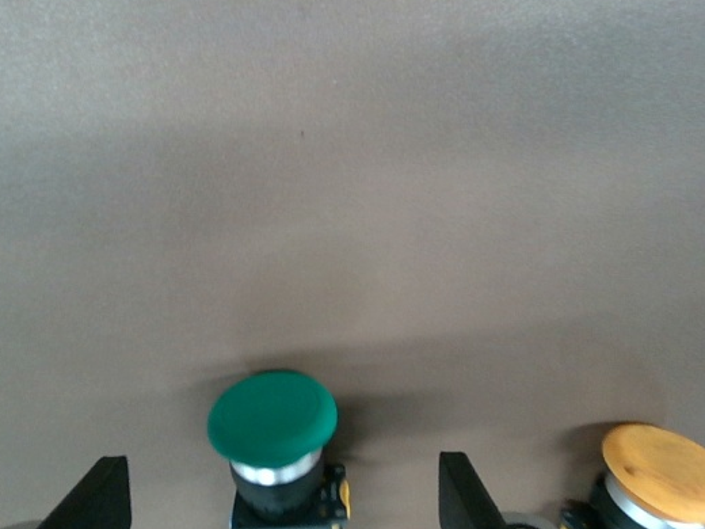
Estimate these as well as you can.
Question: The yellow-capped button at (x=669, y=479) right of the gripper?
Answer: yes

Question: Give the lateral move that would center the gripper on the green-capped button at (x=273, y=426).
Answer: 0.003 metres to the left

